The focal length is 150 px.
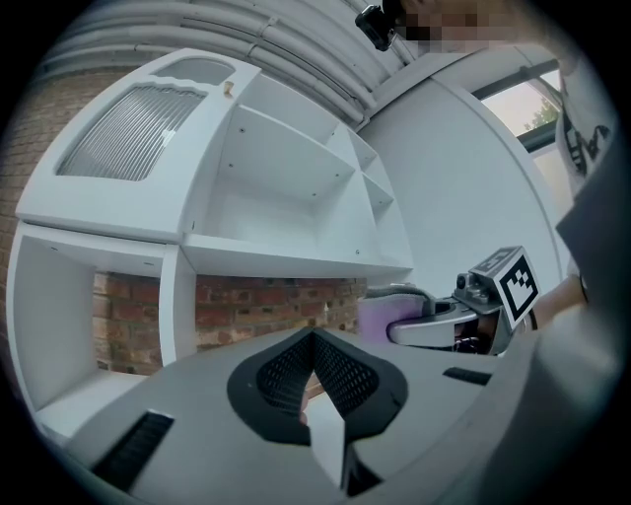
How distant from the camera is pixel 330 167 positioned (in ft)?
1.436

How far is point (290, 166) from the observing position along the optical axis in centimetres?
41.9

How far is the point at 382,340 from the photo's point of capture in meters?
0.161

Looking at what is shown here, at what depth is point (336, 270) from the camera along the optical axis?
399 millimetres

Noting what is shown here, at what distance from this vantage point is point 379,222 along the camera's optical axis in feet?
2.215

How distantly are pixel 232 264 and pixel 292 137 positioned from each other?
1.115 ft

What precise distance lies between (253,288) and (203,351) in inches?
9.72

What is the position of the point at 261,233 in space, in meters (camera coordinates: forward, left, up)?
(0.454, 0.170, 0.061)

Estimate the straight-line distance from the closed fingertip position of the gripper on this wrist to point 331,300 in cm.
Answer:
58.1

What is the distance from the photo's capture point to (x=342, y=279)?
2.436 ft

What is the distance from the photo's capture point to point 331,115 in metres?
0.507

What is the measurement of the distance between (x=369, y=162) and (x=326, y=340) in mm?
934

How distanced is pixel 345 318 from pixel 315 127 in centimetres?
90.2

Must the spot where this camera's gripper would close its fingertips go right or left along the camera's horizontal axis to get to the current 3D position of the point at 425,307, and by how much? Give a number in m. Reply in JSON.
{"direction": "right", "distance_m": 0.125}

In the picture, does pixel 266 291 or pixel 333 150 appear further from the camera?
pixel 333 150

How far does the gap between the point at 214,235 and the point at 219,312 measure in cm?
22.4

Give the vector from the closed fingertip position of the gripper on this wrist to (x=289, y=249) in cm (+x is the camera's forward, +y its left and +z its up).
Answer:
(11.0, 4.7, 5.8)

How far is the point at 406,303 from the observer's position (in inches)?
6.24

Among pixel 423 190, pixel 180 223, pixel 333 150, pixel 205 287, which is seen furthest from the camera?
pixel 423 190

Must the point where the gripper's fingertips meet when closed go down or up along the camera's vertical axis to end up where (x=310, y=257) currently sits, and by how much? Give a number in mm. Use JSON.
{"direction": "up", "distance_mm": 44}

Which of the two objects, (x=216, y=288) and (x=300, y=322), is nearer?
(x=216, y=288)

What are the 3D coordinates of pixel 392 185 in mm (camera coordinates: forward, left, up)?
(959, -561, 484)

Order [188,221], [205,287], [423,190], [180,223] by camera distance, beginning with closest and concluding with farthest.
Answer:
[180,223]
[188,221]
[205,287]
[423,190]

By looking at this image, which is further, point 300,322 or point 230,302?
point 300,322

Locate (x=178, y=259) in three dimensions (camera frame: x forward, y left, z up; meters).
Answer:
(0.132, 0.153, -0.008)

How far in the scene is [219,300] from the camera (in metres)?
0.387

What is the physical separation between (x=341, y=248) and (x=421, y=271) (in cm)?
63.7
